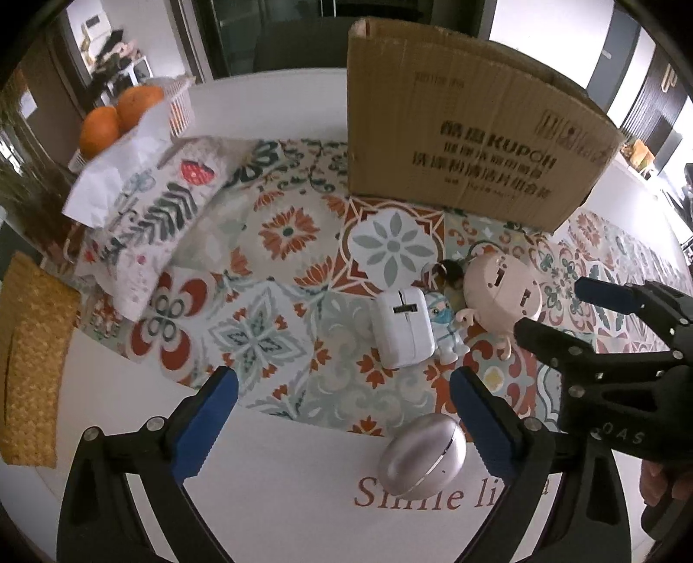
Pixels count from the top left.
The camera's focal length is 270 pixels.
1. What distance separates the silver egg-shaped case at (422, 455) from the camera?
About 13.2cm
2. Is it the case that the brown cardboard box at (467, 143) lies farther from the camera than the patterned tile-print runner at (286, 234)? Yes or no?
No
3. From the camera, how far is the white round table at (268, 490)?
About 14.8cm
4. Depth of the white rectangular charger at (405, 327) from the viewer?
About 14.9cm
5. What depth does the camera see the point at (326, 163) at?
About 26.7cm
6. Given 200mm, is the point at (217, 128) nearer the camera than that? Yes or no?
No
